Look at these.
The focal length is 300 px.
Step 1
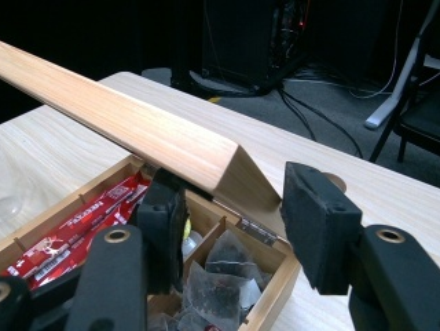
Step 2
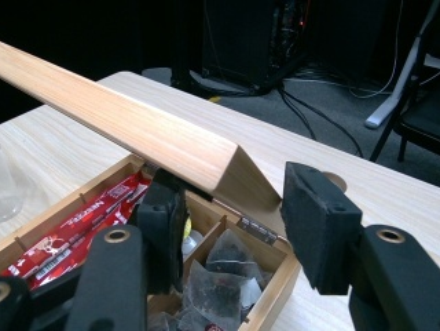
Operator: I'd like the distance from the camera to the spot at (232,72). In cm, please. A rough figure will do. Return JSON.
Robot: {"answer_cm": 189}
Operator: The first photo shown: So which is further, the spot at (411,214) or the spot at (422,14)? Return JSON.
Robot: {"answer": "spot at (422,14)"}
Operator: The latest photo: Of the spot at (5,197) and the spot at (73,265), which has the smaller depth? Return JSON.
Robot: {"answer": "spot at (73,265)"}
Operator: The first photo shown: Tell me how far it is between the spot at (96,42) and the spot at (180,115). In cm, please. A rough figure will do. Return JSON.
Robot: {"answer_cm": 100}
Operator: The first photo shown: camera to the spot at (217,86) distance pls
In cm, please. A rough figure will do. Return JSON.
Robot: {"answer_cm": 199}
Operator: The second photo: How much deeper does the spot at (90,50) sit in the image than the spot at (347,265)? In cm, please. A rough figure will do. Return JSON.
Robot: {"answer_cm": 123}
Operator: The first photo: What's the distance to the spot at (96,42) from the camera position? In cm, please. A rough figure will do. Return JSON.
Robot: {"answer_cm": 132}
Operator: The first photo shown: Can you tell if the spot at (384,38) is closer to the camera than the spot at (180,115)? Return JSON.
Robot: {"answer": false}
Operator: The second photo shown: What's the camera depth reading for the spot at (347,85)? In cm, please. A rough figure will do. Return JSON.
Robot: {"answer_cm": 203}
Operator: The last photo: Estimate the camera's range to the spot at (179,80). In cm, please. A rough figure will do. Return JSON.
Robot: {"answer_cm": 182}
